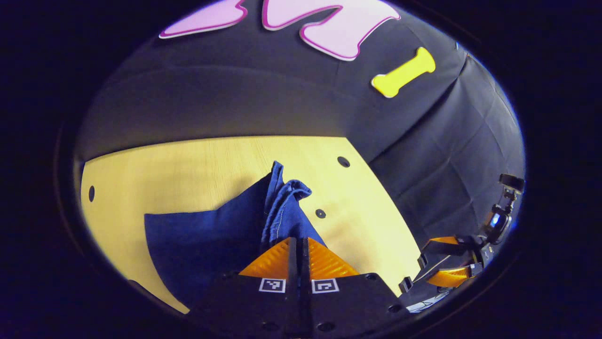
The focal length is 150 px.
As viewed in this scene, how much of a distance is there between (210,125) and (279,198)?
25.5cm

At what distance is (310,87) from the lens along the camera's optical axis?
0.867ft

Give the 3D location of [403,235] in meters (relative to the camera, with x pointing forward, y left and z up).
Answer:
(0.385, -0.353, -0.244)

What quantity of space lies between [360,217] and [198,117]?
469 millimetres

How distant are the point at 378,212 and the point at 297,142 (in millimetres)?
354

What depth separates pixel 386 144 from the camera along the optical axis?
638mm

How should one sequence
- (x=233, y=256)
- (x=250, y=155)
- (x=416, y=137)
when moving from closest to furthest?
(x=233, y=256) < (x=250, y=155) < (x=416, y=137)

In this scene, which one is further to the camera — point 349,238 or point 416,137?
point 416,137

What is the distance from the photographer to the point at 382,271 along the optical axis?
271 mm

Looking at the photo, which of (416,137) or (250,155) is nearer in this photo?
(250,155)

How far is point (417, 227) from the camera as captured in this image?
62.0cm

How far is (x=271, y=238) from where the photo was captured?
0.416 ft

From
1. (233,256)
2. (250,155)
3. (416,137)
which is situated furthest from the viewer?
(416,137)

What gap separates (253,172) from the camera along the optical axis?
327 mm

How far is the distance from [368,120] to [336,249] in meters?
0.440

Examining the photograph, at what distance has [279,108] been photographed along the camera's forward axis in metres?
0.300

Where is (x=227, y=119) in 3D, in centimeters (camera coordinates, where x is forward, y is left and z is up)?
(27.3, 15.4, 12.7)

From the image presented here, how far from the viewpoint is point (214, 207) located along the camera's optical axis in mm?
241

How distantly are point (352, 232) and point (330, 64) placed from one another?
0.420 meters

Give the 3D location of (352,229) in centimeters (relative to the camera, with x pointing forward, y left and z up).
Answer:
(33.3, -13.1, -16.1)

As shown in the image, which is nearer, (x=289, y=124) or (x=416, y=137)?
(x=289, y=124)

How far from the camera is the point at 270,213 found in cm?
14.0

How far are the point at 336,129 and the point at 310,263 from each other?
45.6 cm
